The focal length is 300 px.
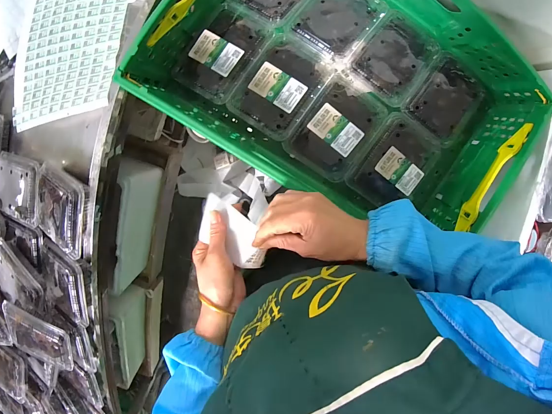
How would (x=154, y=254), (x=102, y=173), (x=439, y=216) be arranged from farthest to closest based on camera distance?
1. (x=154, y=254)
2. (x=439, y=216)
3. (x=102, y=173)

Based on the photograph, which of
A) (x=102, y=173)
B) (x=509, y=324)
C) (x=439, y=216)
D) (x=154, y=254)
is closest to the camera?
(x=509, y=324)

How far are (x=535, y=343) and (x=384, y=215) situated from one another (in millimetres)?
242

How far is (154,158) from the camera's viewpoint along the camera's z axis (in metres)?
0.802

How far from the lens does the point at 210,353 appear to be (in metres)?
0.327

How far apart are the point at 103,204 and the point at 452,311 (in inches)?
22.03

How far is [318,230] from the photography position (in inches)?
12.34

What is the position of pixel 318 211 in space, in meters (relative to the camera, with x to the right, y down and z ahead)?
(0.045, 0.004, 0.318)

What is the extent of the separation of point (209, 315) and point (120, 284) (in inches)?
18.90

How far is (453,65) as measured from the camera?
0.480 metres

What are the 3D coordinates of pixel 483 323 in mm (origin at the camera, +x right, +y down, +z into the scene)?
(127, 73, 144)

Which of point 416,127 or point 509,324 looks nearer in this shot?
point 509,324

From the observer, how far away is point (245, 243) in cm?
37.1

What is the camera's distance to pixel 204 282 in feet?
1.149

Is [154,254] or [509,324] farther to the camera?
[154,254]

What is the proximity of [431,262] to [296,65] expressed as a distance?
409 millimetres

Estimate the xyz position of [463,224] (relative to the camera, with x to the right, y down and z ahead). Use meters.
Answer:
(0.310, 0.027, 0.430)

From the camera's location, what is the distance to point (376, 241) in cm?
31.5

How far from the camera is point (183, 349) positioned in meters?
0.321

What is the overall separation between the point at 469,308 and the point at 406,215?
0.529 ft

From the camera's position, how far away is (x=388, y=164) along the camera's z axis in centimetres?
51.9

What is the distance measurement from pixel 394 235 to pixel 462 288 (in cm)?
10.7
